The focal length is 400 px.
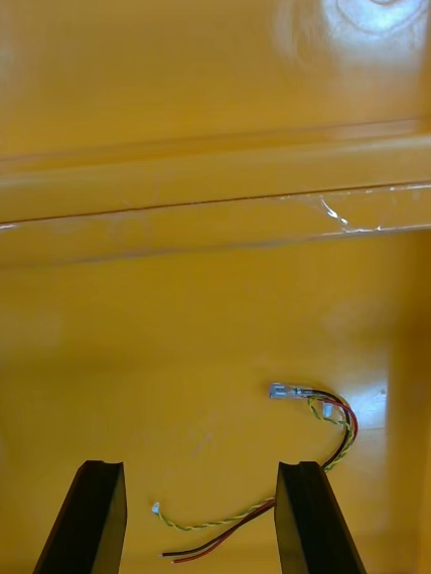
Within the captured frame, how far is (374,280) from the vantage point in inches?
8.32

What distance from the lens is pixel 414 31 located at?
172 millimetres

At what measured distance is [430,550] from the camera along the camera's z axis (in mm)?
270

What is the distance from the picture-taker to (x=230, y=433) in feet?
0.792

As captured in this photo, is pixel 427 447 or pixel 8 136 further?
pixel 427 447

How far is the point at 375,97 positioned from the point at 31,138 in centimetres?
15.8

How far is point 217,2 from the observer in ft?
0.536

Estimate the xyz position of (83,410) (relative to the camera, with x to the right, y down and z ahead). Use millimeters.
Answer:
(-78, 72, 231)

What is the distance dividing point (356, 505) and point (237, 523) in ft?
0.265

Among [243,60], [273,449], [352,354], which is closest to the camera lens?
[243,60]

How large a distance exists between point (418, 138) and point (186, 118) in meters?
0.099

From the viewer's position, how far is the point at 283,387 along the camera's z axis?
23.1 centimetres

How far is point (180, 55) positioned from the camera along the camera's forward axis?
0.170 meters

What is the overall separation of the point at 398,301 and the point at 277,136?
110 millimetres

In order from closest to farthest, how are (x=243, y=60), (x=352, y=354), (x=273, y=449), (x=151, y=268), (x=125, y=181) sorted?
(x=125, y=181) < (x=243, y=60) < (x=151, y=268) < (x=352, y=354) < (x=273, y=449)

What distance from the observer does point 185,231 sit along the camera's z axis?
0.432ft

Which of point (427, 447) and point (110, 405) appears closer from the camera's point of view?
point (110, 405)

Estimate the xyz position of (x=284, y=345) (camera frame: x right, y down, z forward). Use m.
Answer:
(0.038, 0.033, 0.222)

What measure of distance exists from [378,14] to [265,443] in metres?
0.230

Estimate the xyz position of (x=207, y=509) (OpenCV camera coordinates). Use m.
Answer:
(-0.005, 0.146, 0.262)

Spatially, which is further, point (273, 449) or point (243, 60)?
point (273, 449)

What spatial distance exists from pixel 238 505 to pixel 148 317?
0.477ft

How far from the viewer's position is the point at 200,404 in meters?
0.233
